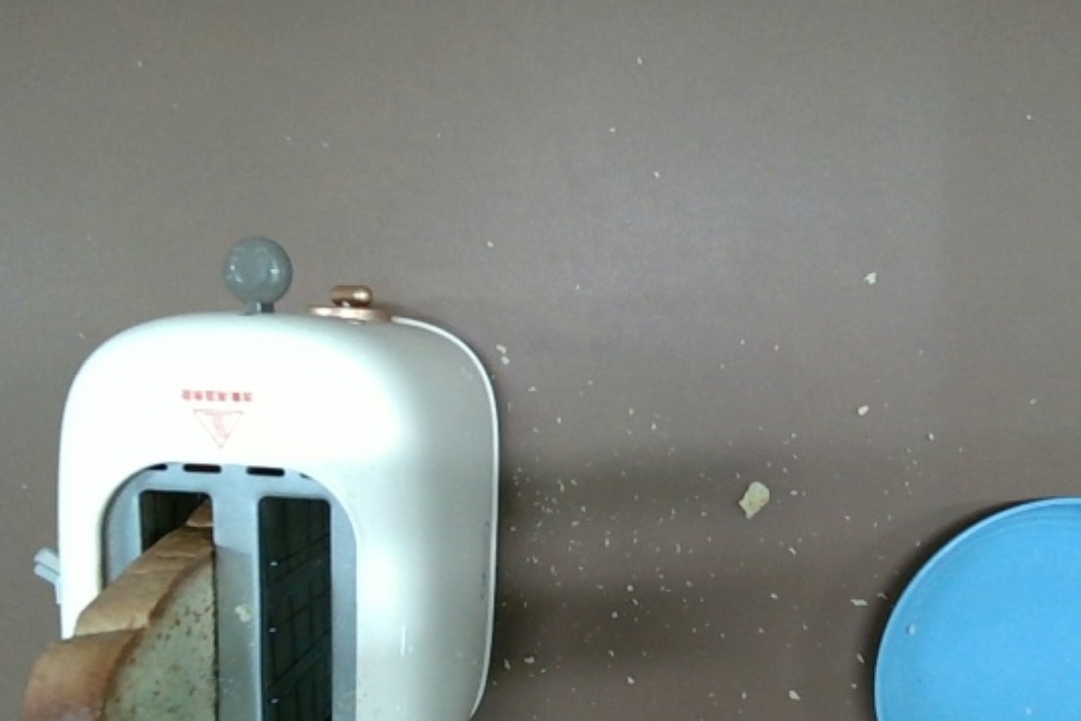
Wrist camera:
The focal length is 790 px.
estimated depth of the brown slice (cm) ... 22
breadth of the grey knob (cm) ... 2
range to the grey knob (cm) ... 27
